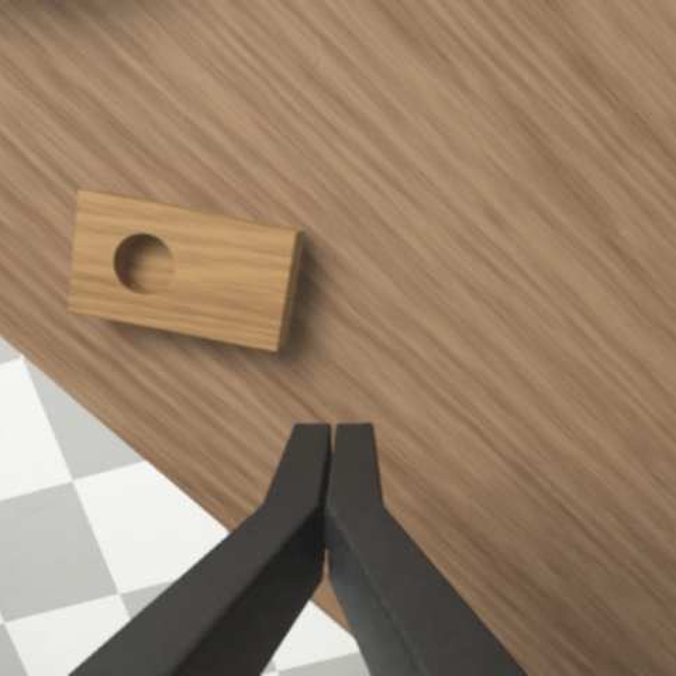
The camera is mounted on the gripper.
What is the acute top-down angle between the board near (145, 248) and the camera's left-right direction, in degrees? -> 10
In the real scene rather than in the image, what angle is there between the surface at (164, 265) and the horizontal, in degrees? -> 0
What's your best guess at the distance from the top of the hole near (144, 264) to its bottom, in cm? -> 1.0
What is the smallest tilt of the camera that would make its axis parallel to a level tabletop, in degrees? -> 77
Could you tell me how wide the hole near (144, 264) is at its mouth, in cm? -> 2.0
